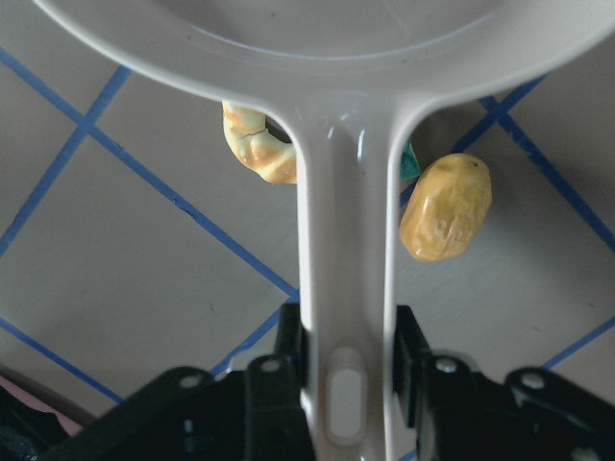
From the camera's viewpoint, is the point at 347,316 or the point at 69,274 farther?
the point at 69,274

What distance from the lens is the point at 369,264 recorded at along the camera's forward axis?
0.464ft

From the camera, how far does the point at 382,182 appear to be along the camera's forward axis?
138mm

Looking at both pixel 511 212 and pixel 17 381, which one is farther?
pixel 17 381

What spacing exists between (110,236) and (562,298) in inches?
16.22

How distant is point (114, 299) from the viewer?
41.2cm

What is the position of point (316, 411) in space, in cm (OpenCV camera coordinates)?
(0.2, 5.9, 14.5)

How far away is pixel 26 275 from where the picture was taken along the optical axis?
0.405 metres

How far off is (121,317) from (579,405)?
0.404m

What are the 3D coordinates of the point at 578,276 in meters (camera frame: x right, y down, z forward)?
(0.240, 0.042, 0.399)

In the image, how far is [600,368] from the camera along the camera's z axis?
43.4cm

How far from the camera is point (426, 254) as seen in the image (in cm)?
33.8

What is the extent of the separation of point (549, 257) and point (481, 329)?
0.295 ft

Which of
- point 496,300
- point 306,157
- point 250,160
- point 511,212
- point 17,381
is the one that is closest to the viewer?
point 306,157

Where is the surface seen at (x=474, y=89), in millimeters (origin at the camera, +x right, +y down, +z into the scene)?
(49, -43, 135)

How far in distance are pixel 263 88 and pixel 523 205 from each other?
1.002 feet

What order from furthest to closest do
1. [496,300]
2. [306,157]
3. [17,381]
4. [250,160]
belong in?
1. [17,381]
2. [496,300]
3. [250,160]
4. [306,157]

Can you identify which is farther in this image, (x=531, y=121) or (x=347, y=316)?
(x=531, y=121)

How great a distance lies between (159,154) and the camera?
1.196 ft

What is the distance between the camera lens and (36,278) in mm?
405

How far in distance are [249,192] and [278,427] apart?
30.3 centimetres

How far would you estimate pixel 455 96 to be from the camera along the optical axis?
0.445 ft

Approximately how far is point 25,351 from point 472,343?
1.431 ft
